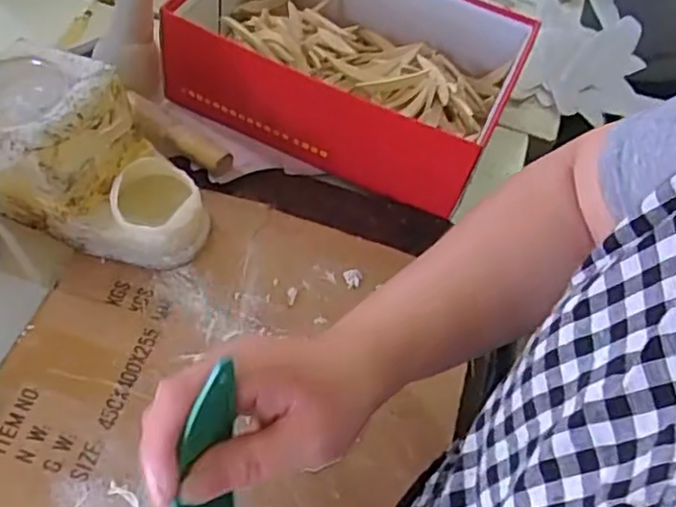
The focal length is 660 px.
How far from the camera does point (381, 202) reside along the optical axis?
0.639 meters

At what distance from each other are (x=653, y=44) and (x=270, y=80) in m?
0.849

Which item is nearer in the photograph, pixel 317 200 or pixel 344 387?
pixel 344 387

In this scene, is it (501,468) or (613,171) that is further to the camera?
(613,171)

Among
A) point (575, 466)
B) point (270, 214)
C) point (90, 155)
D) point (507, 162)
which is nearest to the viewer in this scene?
point (575, 466)

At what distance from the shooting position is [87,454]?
46.4 centimetres

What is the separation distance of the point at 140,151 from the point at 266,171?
0.123 m

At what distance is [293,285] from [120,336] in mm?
145

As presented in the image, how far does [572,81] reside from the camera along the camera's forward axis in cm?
79.9

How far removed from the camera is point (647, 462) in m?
0.219

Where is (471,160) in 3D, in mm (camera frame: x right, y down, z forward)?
(113, -79, 568)

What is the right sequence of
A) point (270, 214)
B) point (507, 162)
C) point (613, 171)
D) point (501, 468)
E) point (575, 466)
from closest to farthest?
point (575, 466), point (501, 468), point (613, 171), point (270, 214), point (507, 162)

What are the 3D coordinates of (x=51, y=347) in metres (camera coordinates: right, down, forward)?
(-0.222, 0.073, 0.505)

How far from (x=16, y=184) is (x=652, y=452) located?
0.491 meters

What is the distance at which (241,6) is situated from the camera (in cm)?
72.3

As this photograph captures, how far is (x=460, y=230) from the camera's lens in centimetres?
40.9

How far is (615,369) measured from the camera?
24.3cm

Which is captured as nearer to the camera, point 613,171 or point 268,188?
point 613,171

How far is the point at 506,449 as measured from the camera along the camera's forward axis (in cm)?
28.7

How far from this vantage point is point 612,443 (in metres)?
0.237

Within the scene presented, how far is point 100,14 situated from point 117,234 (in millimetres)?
369

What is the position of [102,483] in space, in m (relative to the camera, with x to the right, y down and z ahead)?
(-0.162, 0.158, 0.453)

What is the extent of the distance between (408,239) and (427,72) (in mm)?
175
